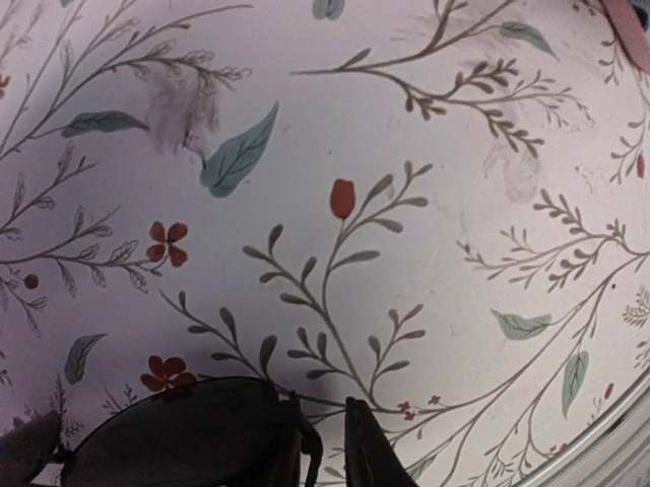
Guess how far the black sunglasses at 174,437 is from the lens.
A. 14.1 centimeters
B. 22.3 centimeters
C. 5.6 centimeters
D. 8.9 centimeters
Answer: D
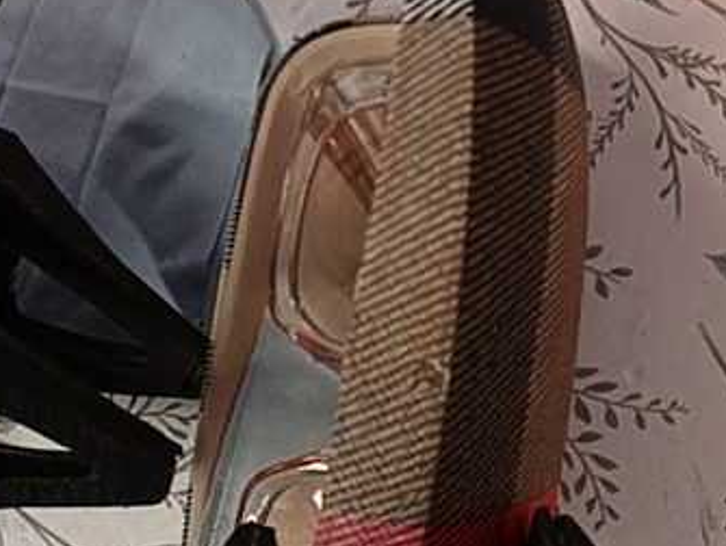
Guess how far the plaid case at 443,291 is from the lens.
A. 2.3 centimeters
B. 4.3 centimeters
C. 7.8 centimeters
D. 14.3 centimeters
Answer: C
